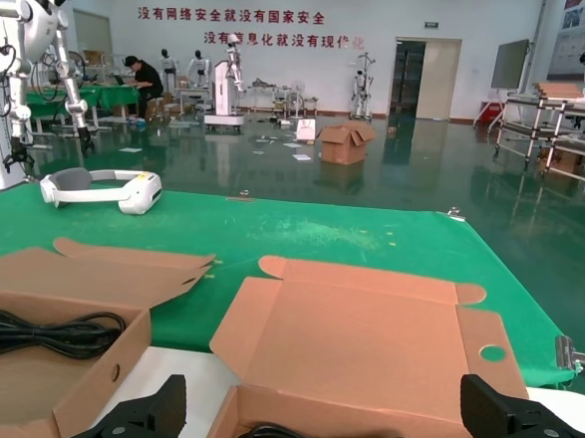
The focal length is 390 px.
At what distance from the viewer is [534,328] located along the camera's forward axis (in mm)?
541

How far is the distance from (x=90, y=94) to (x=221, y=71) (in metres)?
1.858

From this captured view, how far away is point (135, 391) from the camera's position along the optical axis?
0.436 meters

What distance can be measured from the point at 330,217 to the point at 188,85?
255.99 inches

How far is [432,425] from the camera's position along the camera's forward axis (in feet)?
1.071

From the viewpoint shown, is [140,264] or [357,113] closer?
[140,264]

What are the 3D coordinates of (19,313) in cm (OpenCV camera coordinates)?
(-36.7, 12.7, 52.5)

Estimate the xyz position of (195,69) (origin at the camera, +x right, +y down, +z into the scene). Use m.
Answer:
(-1.633, -2.539, 6.689)

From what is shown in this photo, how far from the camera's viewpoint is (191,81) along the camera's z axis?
6.748 meters

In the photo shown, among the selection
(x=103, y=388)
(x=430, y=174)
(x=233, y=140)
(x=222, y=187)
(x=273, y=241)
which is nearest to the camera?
(x=103, y=388)

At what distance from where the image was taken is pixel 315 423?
344 millimetres

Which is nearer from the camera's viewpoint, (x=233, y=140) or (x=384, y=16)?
(x=233, y=140)

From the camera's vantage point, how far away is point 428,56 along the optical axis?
239.84 inches

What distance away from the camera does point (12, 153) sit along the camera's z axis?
7.020 ft

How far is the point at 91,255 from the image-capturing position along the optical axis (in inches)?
27.48

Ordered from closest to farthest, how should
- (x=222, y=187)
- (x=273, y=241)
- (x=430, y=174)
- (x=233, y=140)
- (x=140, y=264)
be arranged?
(x=140, y=264)
(x=273, y=241)
(x=222, y=187)
(x=430, y=174)
(x=233, y=140)

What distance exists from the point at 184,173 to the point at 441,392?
367.4 centimetres

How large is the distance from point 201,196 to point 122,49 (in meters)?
6.876

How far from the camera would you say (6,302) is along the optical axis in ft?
1.720

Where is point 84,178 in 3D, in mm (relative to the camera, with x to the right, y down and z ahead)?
(-517, -100, 979)

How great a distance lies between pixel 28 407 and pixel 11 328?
0.116 meters

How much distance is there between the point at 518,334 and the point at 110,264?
2.092 ft

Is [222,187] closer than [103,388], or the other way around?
[103,388]
